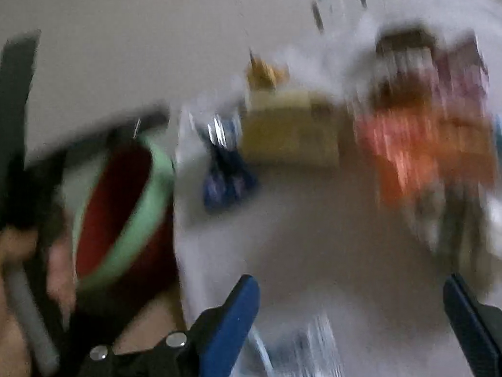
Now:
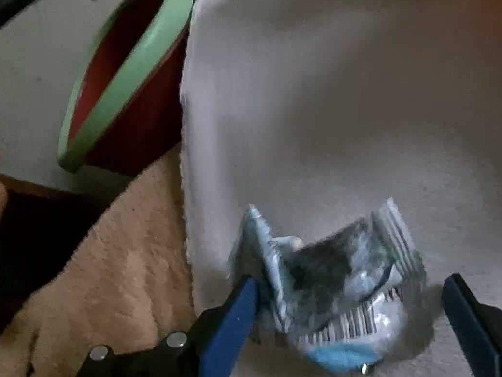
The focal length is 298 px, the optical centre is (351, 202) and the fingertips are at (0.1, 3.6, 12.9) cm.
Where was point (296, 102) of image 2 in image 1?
[253, 263]
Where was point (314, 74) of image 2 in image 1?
[263, 243]
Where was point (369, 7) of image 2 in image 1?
[296, 190]
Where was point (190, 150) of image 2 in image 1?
[187, 295]
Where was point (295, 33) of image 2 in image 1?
[249, 209]
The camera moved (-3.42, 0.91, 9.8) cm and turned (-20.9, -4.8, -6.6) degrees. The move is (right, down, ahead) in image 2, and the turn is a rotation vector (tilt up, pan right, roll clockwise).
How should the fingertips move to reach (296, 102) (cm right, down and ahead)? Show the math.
In image 1: (253, 263)
Lens distortion: too large to triangulate
Estimated depth ≈ 15.9 cm
Right of the camera ≈ -3.1 cm
Down from the camera ≈ -5.6 cm
From the fingertips = (right, down, depth) - fingertips = (-3.1, -5.6, 15.9) - (0.1, 3.6, 12.9) = (-3.2, -9.2, 3.0) cm
Would closing now pinch that exact spot? no
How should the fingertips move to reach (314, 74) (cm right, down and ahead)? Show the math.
In image 1: (263, 243)
Lens distortion: too large to triangulate
Estimated depth ≈ 15.9 cm
Right of the camera ≈ -2.1 cm
Down from the camera ≈ -7.3 cm
From the fingertips = (right, down, depth) - fingertips = (-2.1, -7.3, 15.9) - (0.1, 3.6, 12.9) = (-2.2, -10.9, 3.0) cm
Would closing now pinch that exact spot? no
